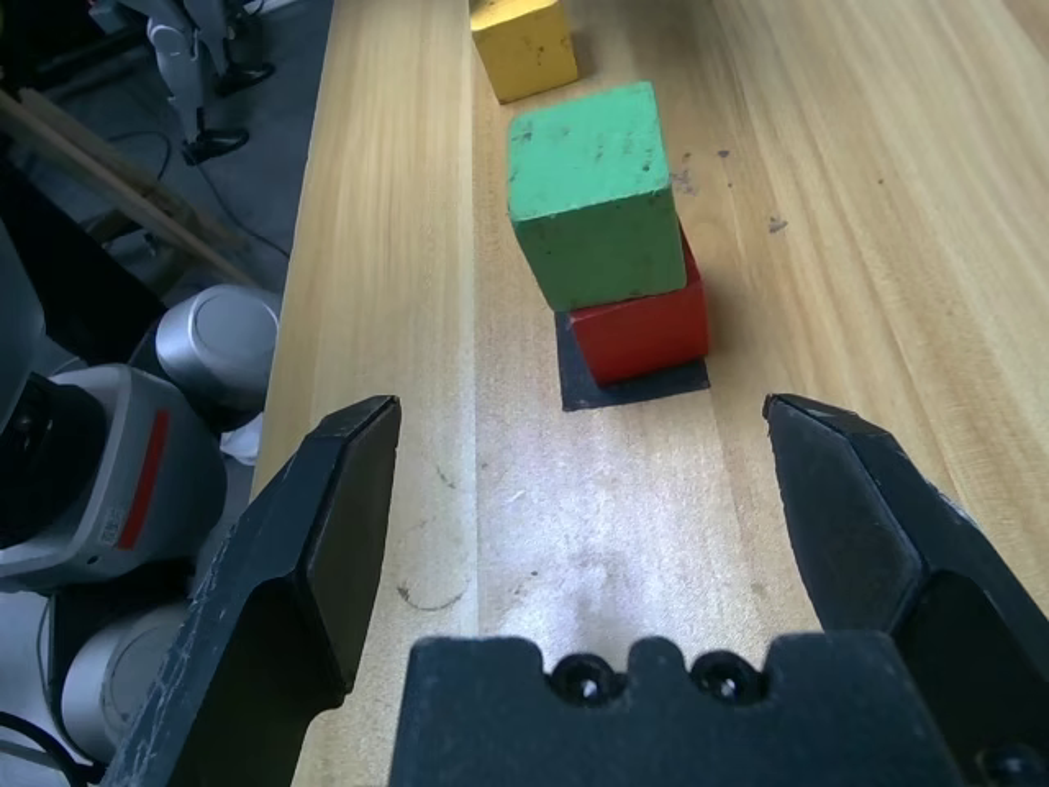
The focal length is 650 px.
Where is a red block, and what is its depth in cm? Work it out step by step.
Position in the image: (635, 336)
Edges: (577, 341), (702, 291)
Apparent size = √((702 - 577)² + (341 - 291)²) = 135 px
Actual size ≈ 4.0 cm
Depth = focal length × actual size / apparent size = 650 × 4.0 / 135 = 19.3 cm
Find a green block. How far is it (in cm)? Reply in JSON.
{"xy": [592, 197], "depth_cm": 15.6}
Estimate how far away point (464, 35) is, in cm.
34.6
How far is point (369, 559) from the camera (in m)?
0.105
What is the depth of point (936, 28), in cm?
25.6
